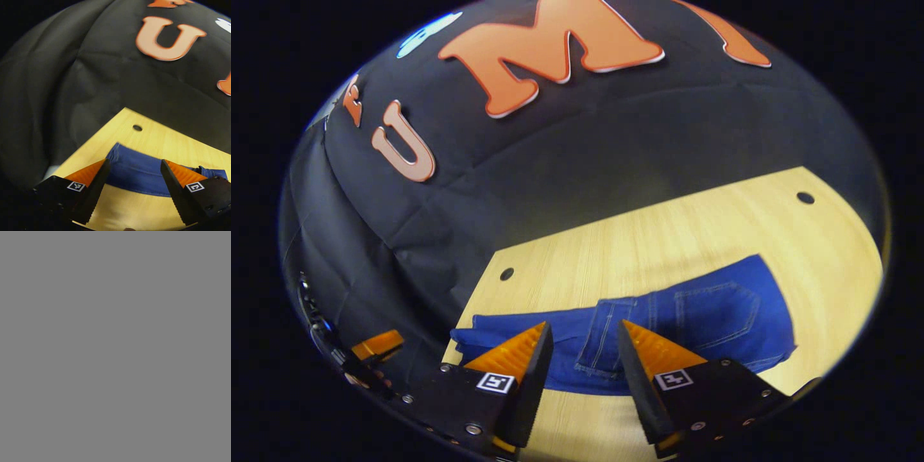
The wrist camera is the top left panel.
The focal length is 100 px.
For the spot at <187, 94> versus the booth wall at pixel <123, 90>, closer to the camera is the spot at <187, 94>.
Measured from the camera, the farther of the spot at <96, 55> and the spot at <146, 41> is the spot at <96, 55>.
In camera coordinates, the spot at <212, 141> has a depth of 18 in.
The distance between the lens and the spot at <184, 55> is 12 in.
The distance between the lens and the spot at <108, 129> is 18 in.
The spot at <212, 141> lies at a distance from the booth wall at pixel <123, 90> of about 29 in.
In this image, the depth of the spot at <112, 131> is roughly 18 in.
